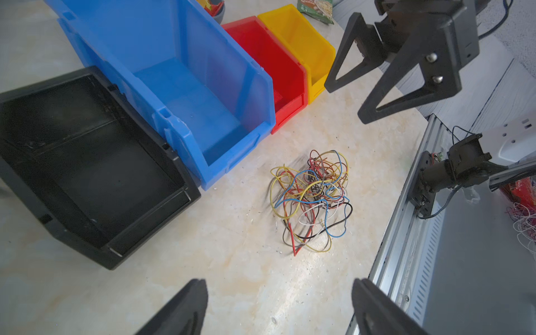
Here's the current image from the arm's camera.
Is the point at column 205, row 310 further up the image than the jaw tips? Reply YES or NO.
NO
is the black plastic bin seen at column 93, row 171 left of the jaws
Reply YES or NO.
YES
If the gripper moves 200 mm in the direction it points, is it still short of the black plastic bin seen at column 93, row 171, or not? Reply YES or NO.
NO
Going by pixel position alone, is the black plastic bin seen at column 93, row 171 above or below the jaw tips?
above
